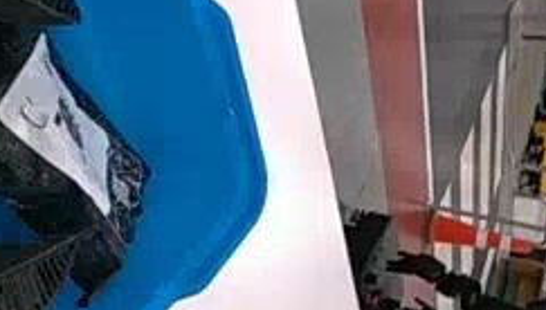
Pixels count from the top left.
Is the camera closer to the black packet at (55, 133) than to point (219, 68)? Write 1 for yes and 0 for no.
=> 1
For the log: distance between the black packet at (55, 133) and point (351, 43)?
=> They're about 2.32 metres apart.
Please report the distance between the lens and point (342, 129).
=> Estimated at 2.43 metres.
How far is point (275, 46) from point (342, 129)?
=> They're about 2.05 metres apart.
